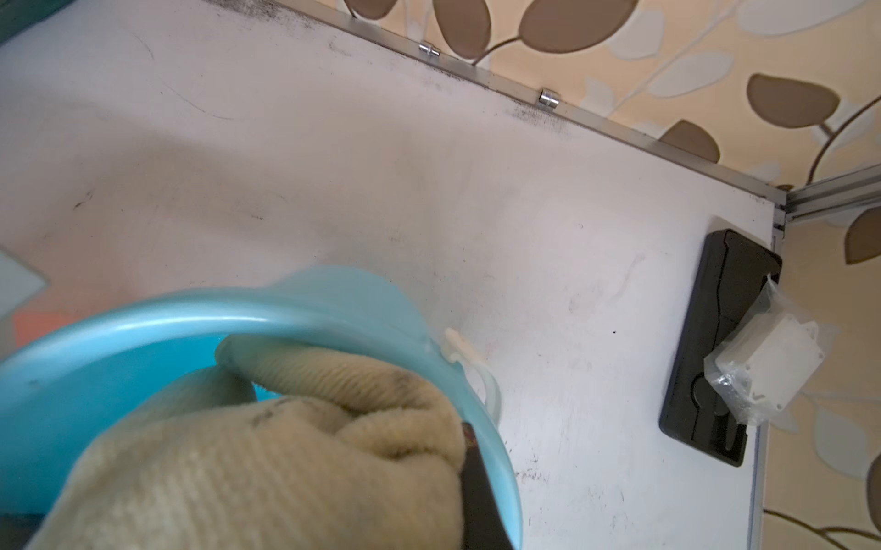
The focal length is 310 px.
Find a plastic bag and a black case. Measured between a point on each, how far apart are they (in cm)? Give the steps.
Plastic bag: pixel (772, 367), depth ≈ 32.4 cm
Black case: pixel (701, 385), depth ≈ 35.2 cm
Gap across the image ≈ 5.8 cm
Depth gap = 35.2 - 32.4 = 2.8 cm
Total distance = sqrt(gap across the image^2 + depth gap^2) = sqrt(5.8^2 + 2.8^2) = 6.4 cm
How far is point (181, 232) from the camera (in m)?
0.314
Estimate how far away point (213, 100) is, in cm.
34.0
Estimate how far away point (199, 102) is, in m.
0.337
